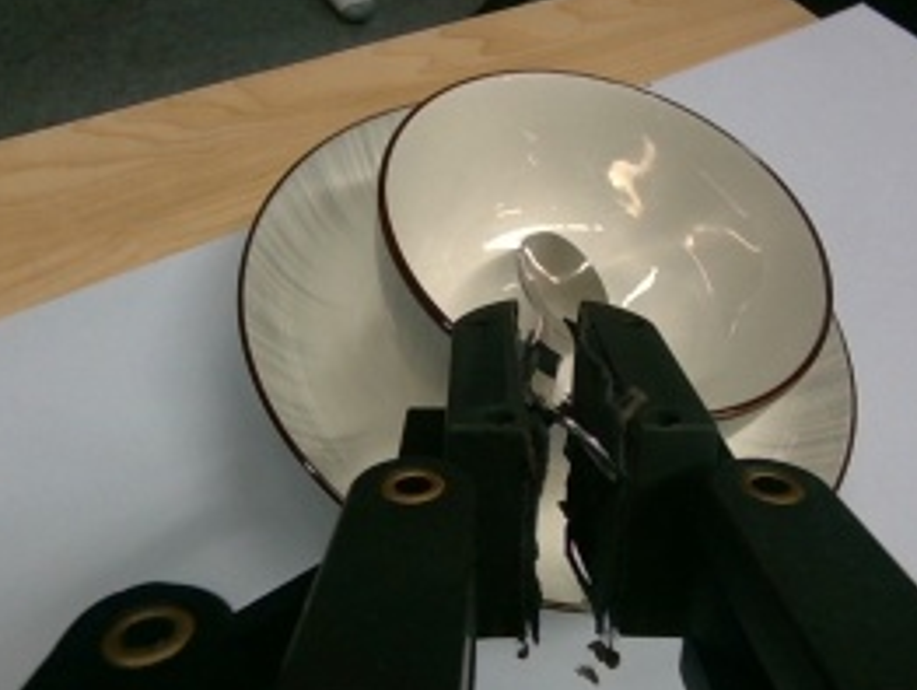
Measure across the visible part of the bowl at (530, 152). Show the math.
Actual size ≈ 11.3 cm
Edges: (387, 159), (831, 300)
Size in pixels = sqrt((831 - 387)^2 + (300 - 159)^2) = 466 px
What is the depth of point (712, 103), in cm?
35.8
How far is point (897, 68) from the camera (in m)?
0.42
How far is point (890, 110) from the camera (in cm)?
39.0
